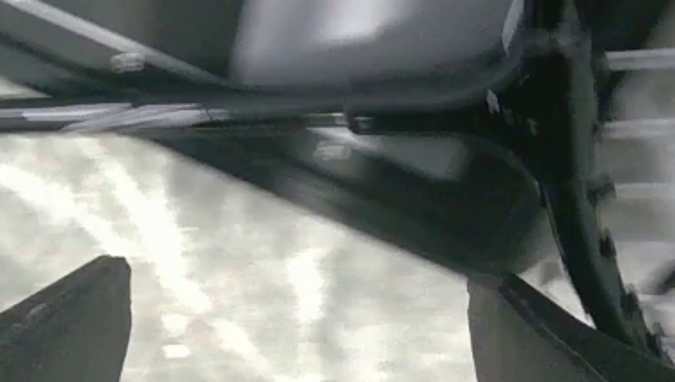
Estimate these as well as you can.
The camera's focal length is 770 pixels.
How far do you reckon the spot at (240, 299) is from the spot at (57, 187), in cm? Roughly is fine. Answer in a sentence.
I get 5 centimetres.
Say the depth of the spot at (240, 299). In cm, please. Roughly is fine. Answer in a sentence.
I'd estimate 18 centimetres.
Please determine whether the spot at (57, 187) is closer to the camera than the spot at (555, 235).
No.
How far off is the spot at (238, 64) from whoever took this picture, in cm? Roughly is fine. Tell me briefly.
Depth: 11 centimetres.
